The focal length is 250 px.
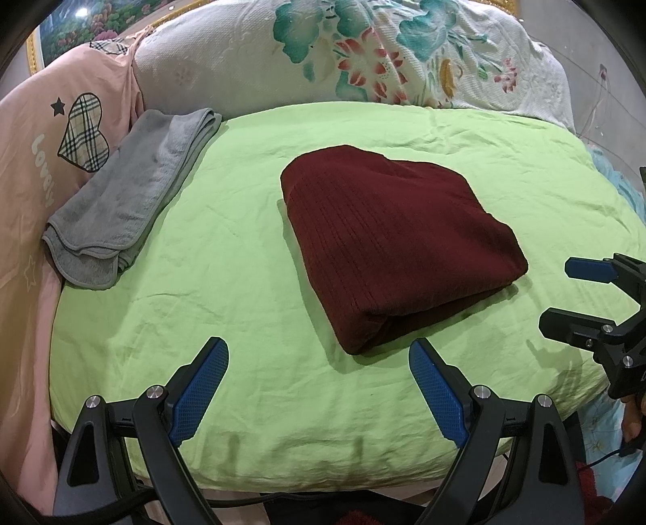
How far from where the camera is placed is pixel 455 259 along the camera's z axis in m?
0.198

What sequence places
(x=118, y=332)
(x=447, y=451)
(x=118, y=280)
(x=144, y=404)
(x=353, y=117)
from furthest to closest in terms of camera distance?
(x=353, y=117), (x=118, y=280), (x=118, y=332), (x=447, y=451), (x=144, y=404)

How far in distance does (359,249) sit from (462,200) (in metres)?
0.169

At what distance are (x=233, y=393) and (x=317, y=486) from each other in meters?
0.117

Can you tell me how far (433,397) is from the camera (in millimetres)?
83

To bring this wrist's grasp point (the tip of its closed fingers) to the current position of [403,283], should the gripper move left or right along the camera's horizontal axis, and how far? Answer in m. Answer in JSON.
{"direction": "right", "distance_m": 0.066}

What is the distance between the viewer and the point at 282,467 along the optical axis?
0.164 metres

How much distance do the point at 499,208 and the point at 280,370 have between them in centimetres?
38.5

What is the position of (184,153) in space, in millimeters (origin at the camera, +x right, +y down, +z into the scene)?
(-276, -250, 425)

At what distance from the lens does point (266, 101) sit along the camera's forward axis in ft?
1.716

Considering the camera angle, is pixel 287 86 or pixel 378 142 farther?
pixel 287 86

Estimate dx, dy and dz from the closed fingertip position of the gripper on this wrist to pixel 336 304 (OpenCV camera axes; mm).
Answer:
(15, -10, 66)

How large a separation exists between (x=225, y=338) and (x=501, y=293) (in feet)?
1.007

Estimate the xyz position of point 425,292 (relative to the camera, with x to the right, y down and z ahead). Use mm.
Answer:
(85, 15, 182)

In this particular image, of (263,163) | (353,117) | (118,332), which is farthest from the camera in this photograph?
(353,117)

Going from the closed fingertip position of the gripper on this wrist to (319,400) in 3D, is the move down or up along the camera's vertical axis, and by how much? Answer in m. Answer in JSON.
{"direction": "down", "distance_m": 0.072}

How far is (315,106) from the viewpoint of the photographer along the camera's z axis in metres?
0.517

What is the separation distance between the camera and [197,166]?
0.454m

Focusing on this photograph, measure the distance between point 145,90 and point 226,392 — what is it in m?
0.769

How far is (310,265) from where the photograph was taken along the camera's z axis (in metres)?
0.234

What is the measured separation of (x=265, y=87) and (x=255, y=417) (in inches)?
26.43

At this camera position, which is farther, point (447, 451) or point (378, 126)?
point (378, 126)

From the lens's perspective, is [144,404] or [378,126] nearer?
[144,404]

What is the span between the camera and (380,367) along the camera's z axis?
20.2 cm

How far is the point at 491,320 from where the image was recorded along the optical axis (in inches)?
8.37

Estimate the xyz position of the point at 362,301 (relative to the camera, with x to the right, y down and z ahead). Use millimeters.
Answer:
(33, 20, 179)

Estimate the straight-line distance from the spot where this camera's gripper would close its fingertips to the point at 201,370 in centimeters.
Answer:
6.4
